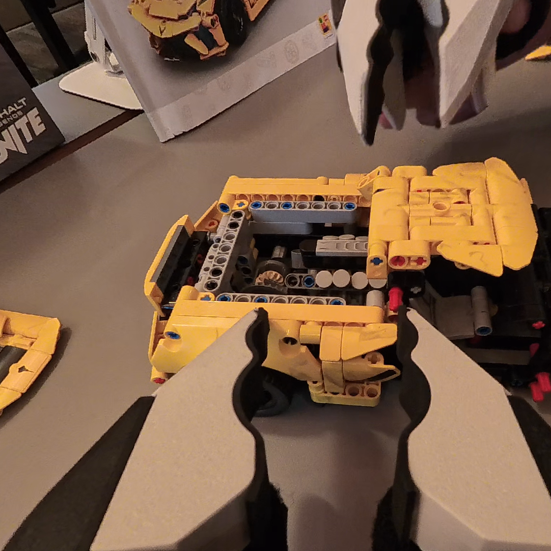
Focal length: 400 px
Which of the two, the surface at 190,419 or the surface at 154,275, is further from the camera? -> the surface at 154,275
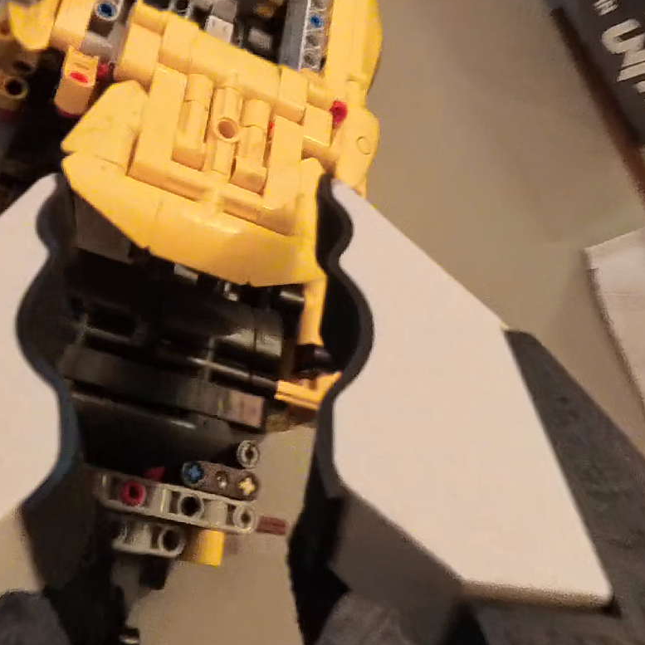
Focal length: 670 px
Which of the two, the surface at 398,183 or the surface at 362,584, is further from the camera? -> the surface at 398,183
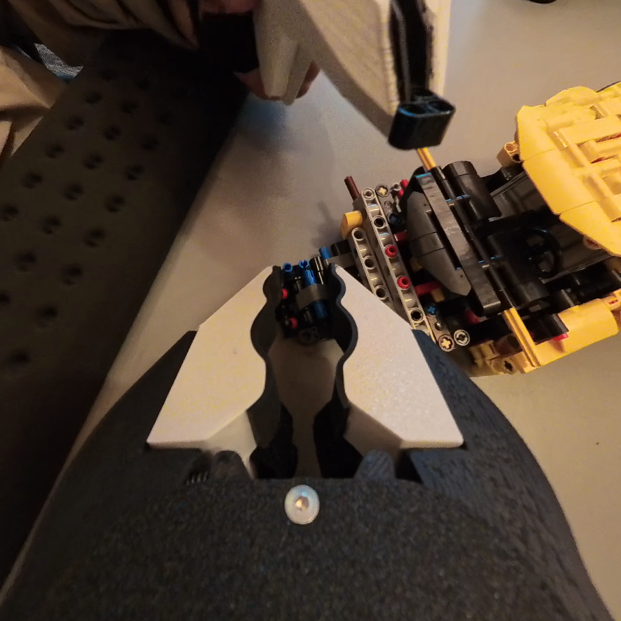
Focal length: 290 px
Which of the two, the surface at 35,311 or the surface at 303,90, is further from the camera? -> the surface at 303,90
